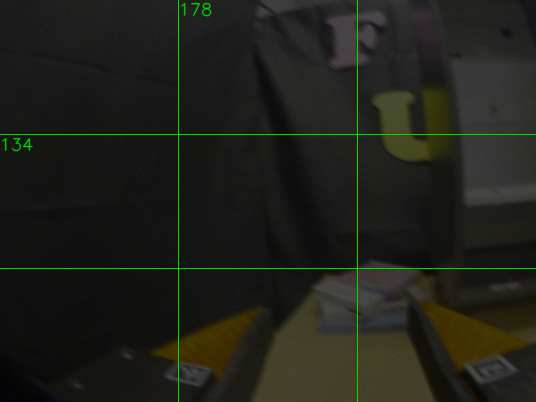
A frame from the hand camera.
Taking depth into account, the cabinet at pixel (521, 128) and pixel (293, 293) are 41.2 in apart.
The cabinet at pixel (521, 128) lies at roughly 19.0 in from the camera.
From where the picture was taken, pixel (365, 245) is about 38.7 in away.
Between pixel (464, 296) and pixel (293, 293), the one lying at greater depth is pixel (293, 293).
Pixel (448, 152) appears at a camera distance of 15.8 in.
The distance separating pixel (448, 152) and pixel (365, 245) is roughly 25.4 in.
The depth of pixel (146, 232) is 28.9 in.
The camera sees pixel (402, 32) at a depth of 35.4 in.
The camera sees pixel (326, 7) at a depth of 41.7 in.
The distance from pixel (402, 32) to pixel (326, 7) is 16.9 in.
